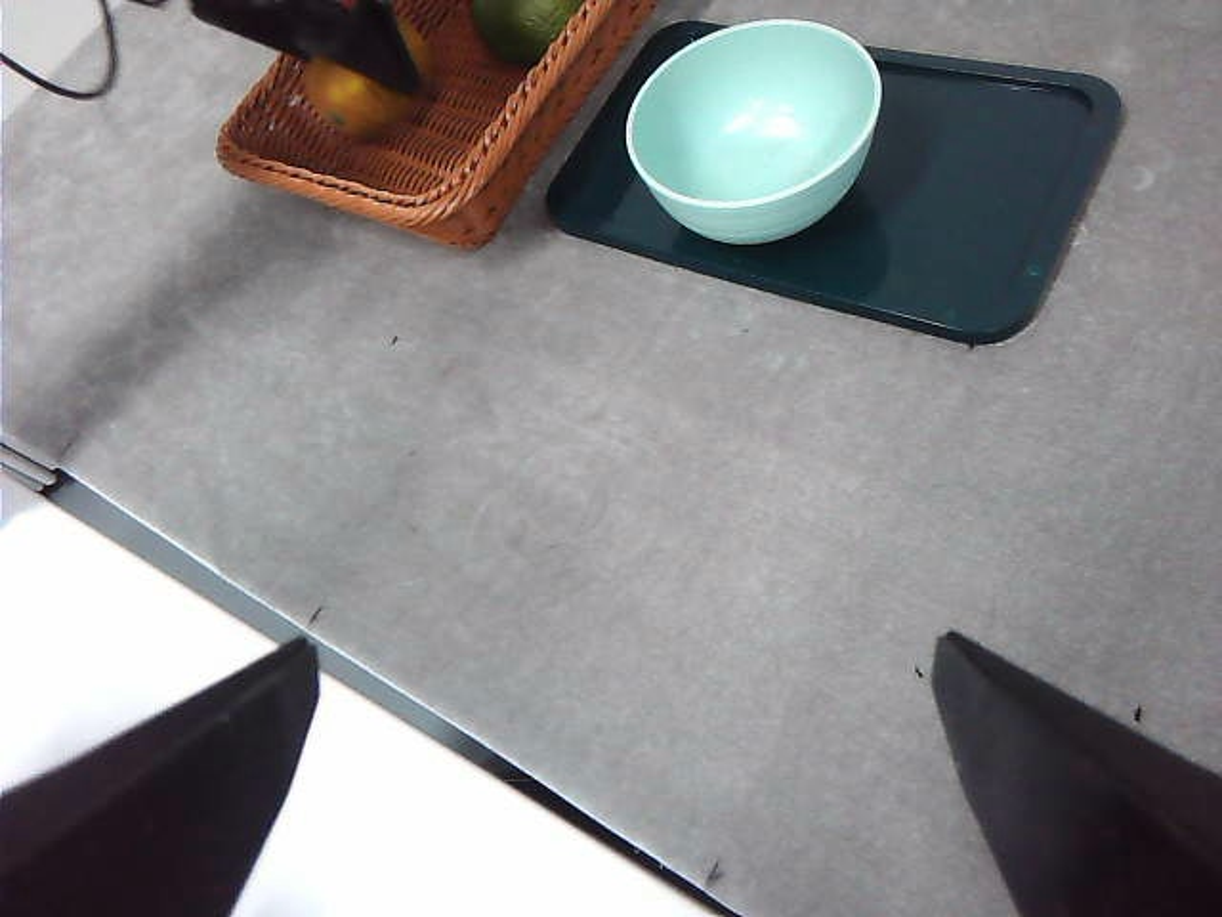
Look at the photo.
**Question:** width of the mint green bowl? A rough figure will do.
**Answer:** Close to 0.12 m.

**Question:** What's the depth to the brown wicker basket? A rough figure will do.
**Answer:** 0.51 m.

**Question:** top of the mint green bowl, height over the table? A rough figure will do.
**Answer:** Its top is 0.06 m up.

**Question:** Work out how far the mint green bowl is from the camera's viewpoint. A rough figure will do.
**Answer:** Estimated at 0.46 m.

